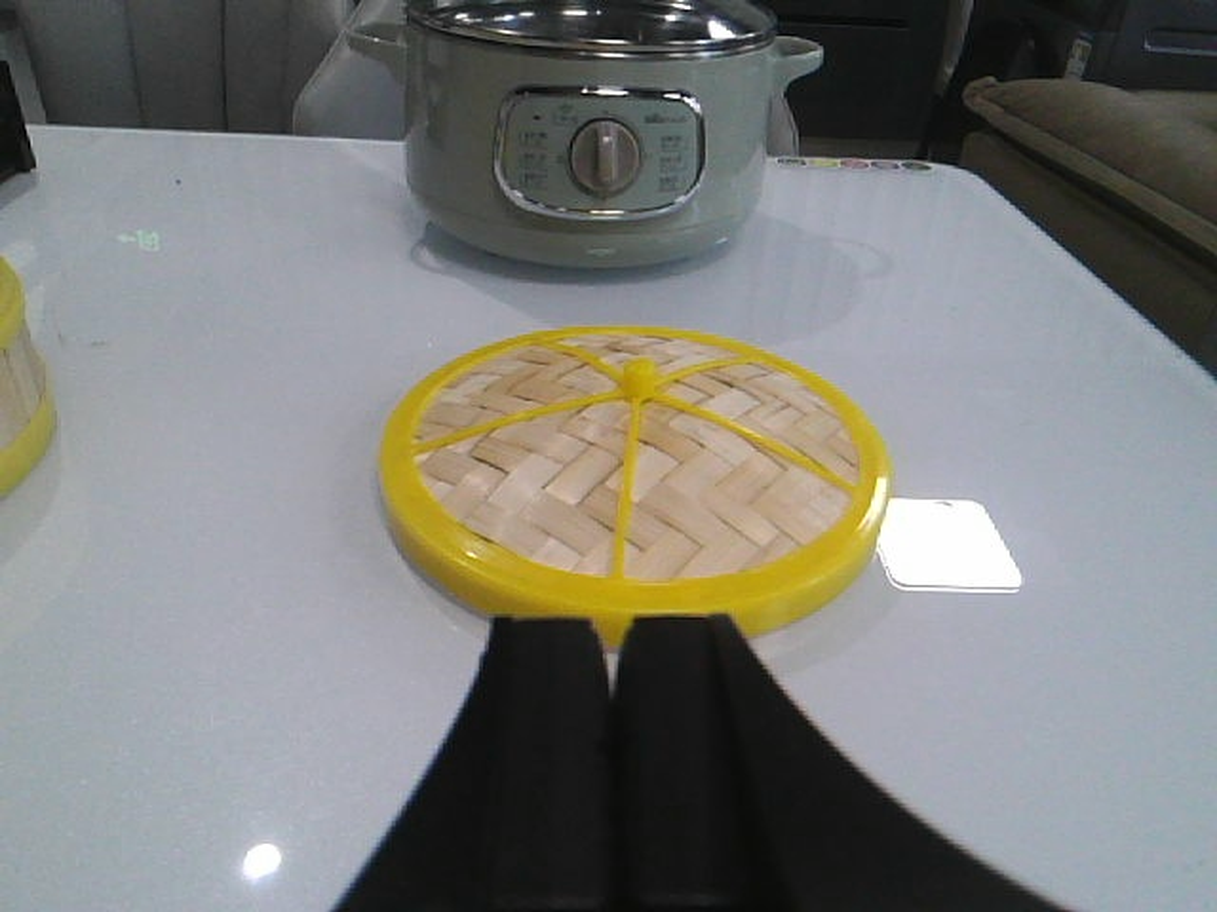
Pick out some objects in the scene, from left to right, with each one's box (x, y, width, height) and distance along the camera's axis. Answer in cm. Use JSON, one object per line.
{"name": "black object", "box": [338, 616, 717, 296], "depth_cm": 8.4}
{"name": "yellow woven bamboo lid", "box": [380, 327, 510, 317], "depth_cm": 36.0}
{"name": "brown cushion", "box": [964, 78, 253, 178], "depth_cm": 118.2}

